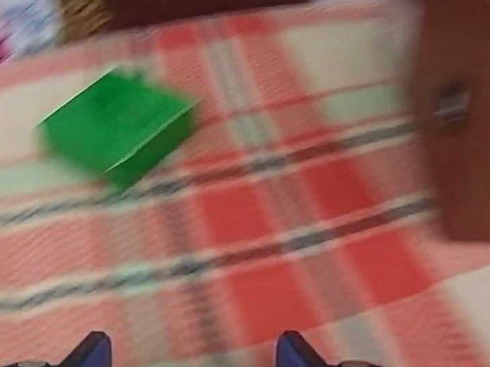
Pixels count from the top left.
Query: If the robot kept only the right half of the image, would the small green box at pixel <118, 135> still be visible?
Result: no
Query: Which half, bottom or top, does the small green box at pixel <118, 135> occupy after the frame is given a three-quarter turn anticlockwise?
Result: top
